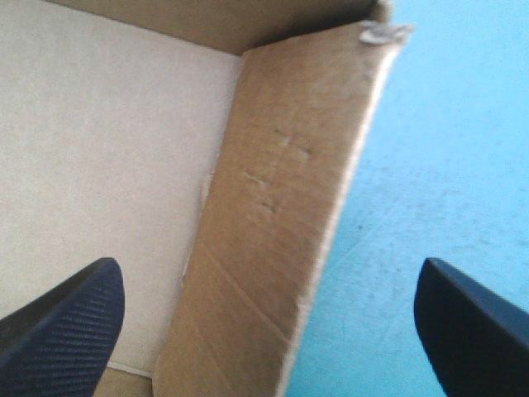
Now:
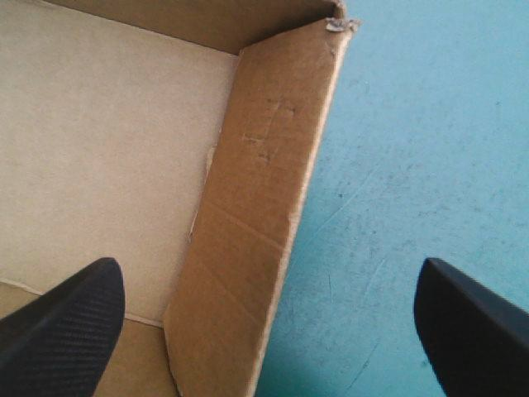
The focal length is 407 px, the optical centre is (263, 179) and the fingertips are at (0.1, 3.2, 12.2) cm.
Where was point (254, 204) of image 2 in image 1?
[254, 268]
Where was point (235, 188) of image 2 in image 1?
[233, 238]
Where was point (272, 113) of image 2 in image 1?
[280, 150]
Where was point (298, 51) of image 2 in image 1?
[318, 67]
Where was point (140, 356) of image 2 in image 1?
out of view
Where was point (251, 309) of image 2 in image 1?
out of view
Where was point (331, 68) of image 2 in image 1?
[366, 99]
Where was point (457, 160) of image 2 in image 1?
[503, 184]
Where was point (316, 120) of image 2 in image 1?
[340, 174]
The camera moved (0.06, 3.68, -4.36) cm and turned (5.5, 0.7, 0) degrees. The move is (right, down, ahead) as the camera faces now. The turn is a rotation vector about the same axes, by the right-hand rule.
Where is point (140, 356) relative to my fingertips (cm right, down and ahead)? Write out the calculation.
Same point in image 1: out of view, so can't triangulate
Depth by eye ≈ 21.7 cm
Right of the camera = (x - centre x) * depth / focal length = (140 - 263) * 21.7 / 407 = -6.6 cm
Down from the camera = (y - centre y) * depth / focal length = (356 - 179) * 21.7 / 407 = 9.4 cm
Offset = (right, down, depth) - fingertips = (-6.6, 9.4, 21.7) - (0.1, 3.2, 12.2) = (-6.7, 6.2, 9.5) cm
Would closing now pinch that exact spot? no
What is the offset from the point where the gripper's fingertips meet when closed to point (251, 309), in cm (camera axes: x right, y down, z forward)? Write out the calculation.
Same point in image 1: out of view, so can't triangulate
Depth by eye ≈ 15.8 cm
Right of the camera = (x - centre x) * depth / focal length = (251 - 263) * 15.8 / 407 = -0.5 cm
Down from the camera = (y - centre y) * depth / focal length = (309 - 179) * 15.8 / 407 = 5.0 cm
Offset = (right, down, depth) - fingertips = (-0.5, 5.0, 15.8) - (0.1, 3.2, 12.2) = (-0.6, 1.8, 3.6) cm
Would closing now pinch that exact spot? no
